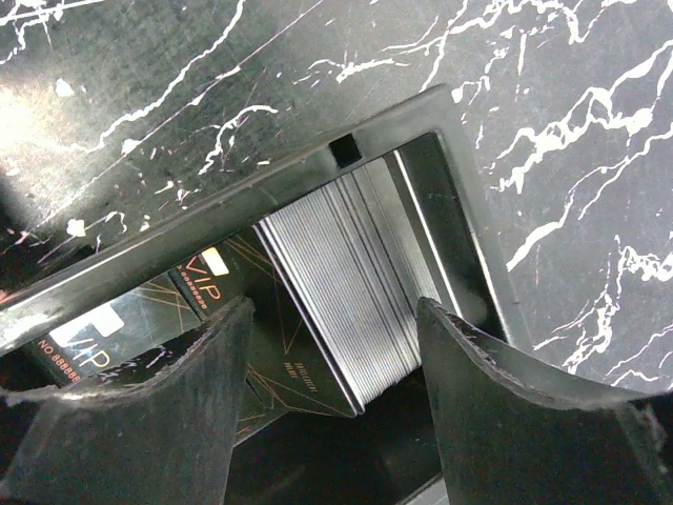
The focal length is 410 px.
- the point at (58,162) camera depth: 15 cm
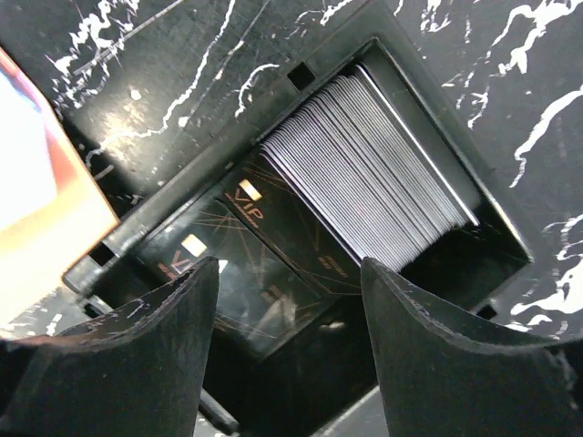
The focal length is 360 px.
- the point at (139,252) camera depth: 20 cm
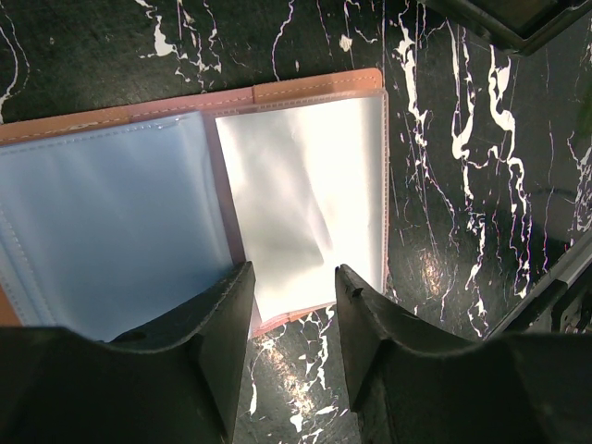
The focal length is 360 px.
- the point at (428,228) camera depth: 22 cm
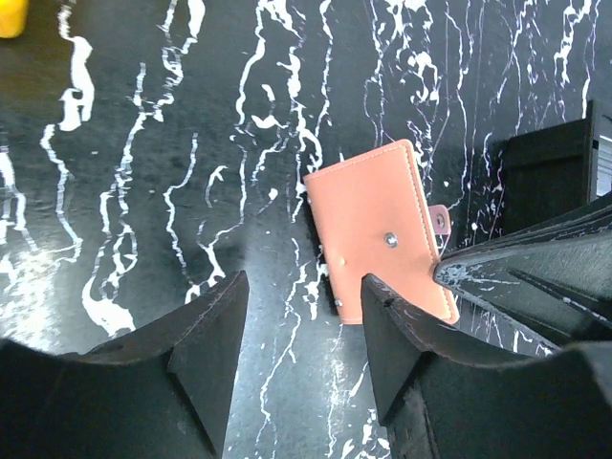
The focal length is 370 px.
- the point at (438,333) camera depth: 9 cm
